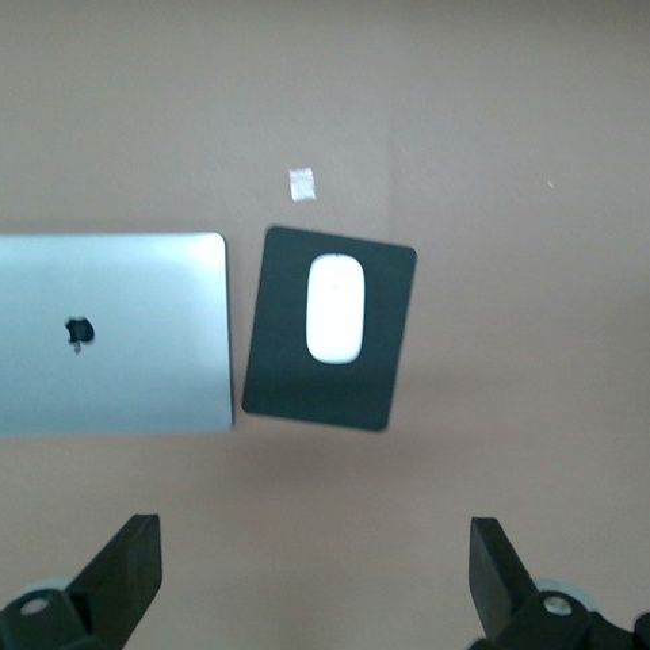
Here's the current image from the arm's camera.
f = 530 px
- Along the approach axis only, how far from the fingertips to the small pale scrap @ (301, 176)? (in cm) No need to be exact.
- Estimated 40 centimetres.
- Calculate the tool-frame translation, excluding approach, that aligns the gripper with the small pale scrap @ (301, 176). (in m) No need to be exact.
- The in-plane displacement from the gripper axis to the small pale scrap @ (301, 176) amounts to 0.04 metres left and 0.19 metres up.
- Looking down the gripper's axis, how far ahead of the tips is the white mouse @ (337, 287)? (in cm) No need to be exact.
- 41 centimetres along the approach axis.
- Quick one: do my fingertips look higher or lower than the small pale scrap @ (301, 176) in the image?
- In the image, the fingertips appear lower than the small pale scrap @ (301, 176).
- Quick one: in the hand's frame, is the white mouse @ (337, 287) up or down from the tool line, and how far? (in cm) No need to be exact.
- The gripper's vertical error to the white mouse @ (337, 287), expressed in its own frame, is 7 centimetres up.
